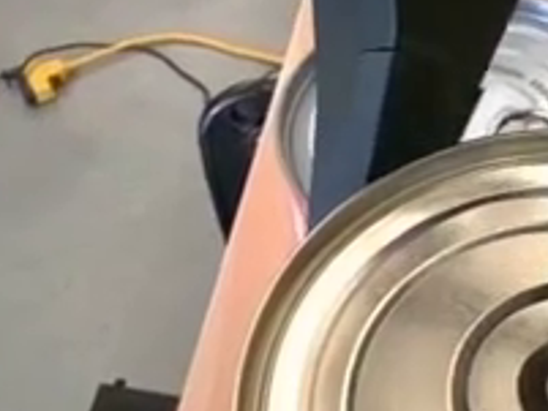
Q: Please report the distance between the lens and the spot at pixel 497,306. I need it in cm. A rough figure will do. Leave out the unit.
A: 12
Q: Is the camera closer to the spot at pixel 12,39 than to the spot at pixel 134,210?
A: No.
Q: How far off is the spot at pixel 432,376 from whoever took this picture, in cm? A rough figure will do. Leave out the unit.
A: 12
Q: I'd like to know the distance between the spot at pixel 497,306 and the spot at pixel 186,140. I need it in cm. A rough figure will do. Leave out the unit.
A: 139
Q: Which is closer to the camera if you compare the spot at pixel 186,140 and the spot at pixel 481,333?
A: spot at pixel 481,333
